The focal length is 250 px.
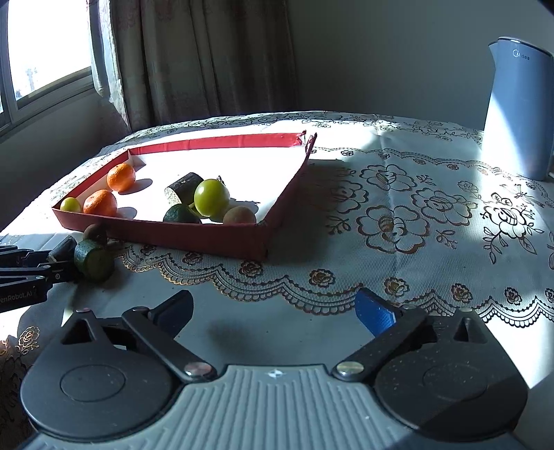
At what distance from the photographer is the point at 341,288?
16.4cm

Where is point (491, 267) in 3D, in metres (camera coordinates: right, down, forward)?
(0.175, 0.029, 0.153)

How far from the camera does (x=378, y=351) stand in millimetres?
62

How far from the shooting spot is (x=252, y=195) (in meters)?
0.268

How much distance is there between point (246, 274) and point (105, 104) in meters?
0.860

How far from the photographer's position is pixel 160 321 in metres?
0.093

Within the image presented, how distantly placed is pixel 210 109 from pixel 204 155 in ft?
2.068

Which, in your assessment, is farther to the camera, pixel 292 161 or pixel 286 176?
pixel 292 161

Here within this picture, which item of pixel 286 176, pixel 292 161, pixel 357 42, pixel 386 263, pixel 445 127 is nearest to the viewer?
pixel 386 263

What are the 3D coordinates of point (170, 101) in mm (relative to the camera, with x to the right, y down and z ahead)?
(-338, -422, 724)

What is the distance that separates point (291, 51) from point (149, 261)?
124.2 centimetres

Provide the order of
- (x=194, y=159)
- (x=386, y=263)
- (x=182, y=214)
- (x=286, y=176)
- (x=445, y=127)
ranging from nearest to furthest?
1. (x=386, y=263)
2. (x=182, y=214)
3. (x=286, y=176)
4. (x=194, y=159)
5. (x=445, y=127)

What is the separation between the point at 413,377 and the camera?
4.8 cm

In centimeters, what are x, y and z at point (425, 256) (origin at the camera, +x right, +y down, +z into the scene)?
(11.5, 2.0, 17.4)

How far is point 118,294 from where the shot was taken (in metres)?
0.178

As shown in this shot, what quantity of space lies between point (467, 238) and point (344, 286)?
0.127m

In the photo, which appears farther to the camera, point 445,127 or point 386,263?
point 445,127

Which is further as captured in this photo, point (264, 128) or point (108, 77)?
point (108, 77)

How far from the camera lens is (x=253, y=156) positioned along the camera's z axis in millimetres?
331

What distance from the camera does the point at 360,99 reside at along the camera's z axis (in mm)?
1026

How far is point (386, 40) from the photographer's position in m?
0.807

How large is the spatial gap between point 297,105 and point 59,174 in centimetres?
112.0

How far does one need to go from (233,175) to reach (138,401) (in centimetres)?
28.6
